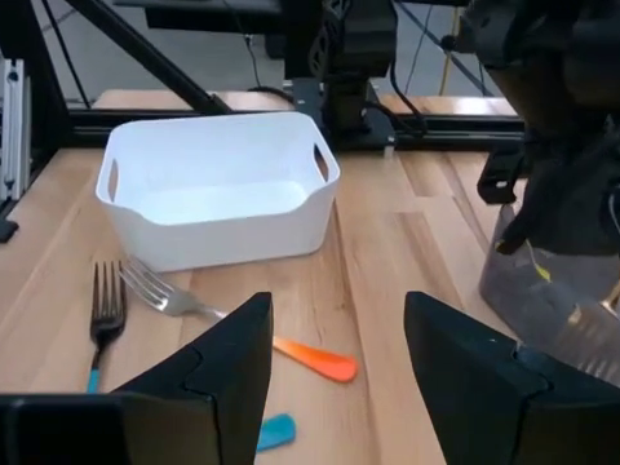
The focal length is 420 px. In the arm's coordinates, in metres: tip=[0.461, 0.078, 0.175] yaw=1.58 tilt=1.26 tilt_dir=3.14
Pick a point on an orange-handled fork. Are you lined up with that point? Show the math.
Orange-handled fork: at (315, 358)
Going straight down, the gripper lands: below the image
Offset right in the image: about 0.004 m
Offset up in the image: about 0.109 m
Image right, in the arm's axes = (cos(yaw), sin(yaw)) = (cos(1.58), sin(1.58)) = (-0.009, 1.000)
Image up, in the arm's axes = (-sin(yaw), cos(yaw)) = (-1.000, -0.009)
Move = offset right * image right + offset up * image up = 0.004 * (-0.009, 1.000) + 0.109 * (-1.000, -0.009) = (-0.109, 0.003) m
New position = tip + move = (0.461, 0.078) + (-0.109, 0.003) = (0.352, 0.081) m
Length of the move = sqrt((-0.109)^2 + 0.003^2) = 0.109 m
Lined up (within 0.02 m)? 0.109 >= 0.02, so no
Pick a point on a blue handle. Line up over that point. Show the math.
Blue handle: at (93, 381)
Going straight down, the gripper lands: below the image
Offset right in the image: about -0.147 m
Offset up in the image: about 0.084 m
Image right, in the arm's axes = (cos(yaw), sin(yaw)) = (cos(1.58), sin(1.58)) = (-0.009, 1.000)
Image up, in the arm's axes = (-sin(yaw), cos(yaw)) = (-1.000, -0.009)
Move = offset right * image right + offset up * image up = -0.147 * (-0.009, 1.000) + 0.084 * (-1.000, -0.009) = (-0.083, -0.148) m
New position = tip + move = (0.461, 0.078) + (-0.083, -0.148) = (0.378, -0.070) m
Length of the move = sqrt((-0.083)^2 + (-0.148)^2) = 0.170 m
Lined up before moving (within 0.02 m)? 0.170 >= 0.02, so no
